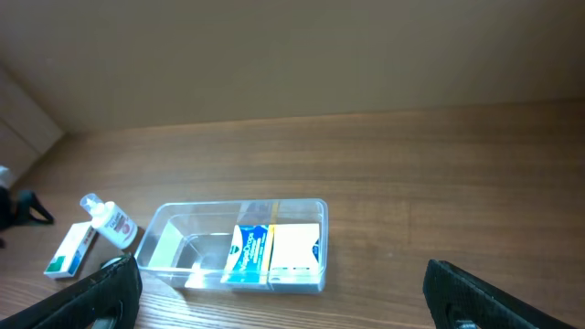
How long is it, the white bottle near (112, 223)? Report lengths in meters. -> 0.134 meters.
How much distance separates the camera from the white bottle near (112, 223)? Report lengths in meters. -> 0.586 meters.
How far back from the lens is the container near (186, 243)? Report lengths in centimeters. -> 60.3 centimeters.
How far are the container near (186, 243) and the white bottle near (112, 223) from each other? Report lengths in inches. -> 5.8 inches.
